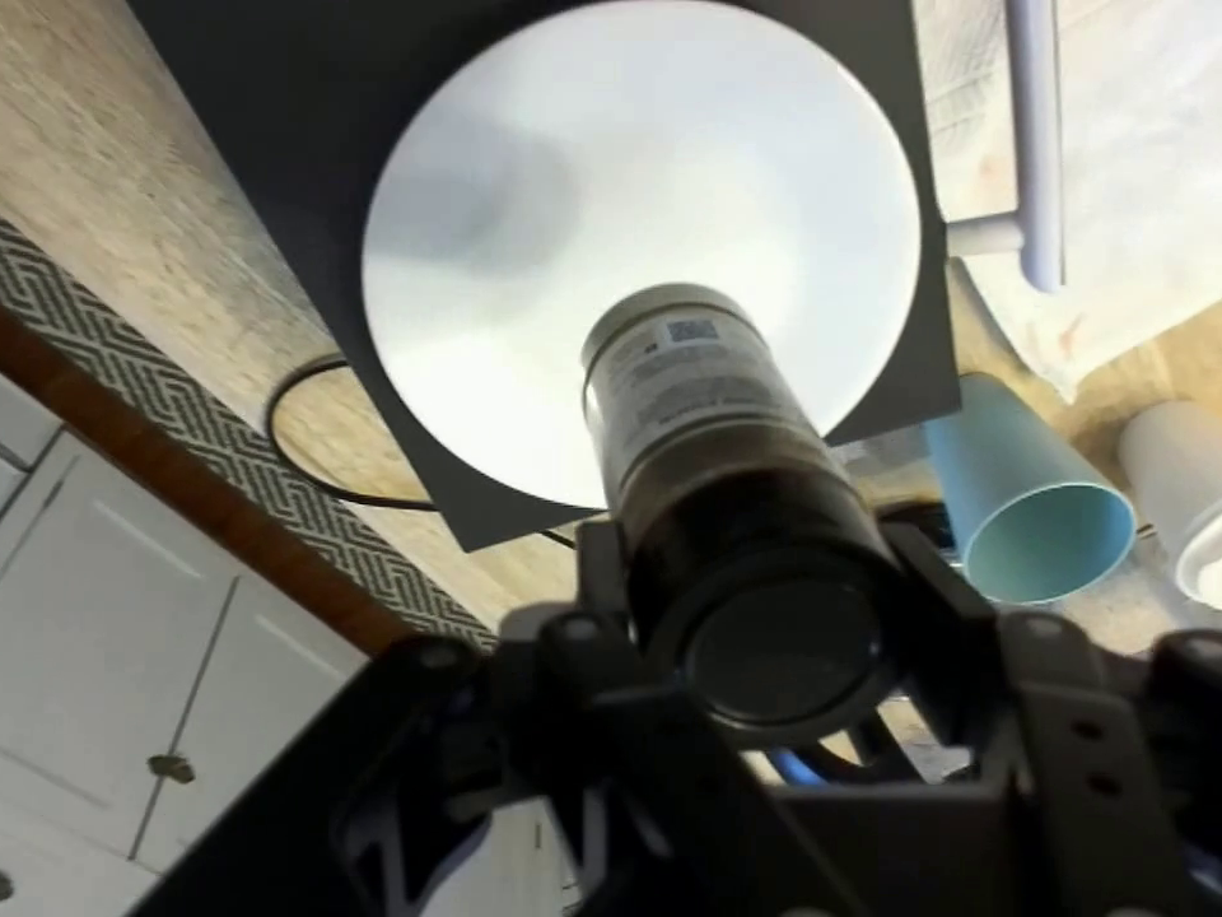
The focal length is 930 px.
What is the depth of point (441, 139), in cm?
26.2
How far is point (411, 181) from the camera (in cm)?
27.0
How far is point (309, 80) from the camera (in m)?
0.27
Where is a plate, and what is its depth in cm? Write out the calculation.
Pixel: (654, 148)
Edge pixels: (370, 333), (901, 150)
Apparent span = sqrt((901 - 370)**2 + (333 - 150)**2) = 562 px
Real span ~ 17.0 cm
Depth = focal length * real span / apparent span = 930 * 17.0 / 562 = 28.1 cm
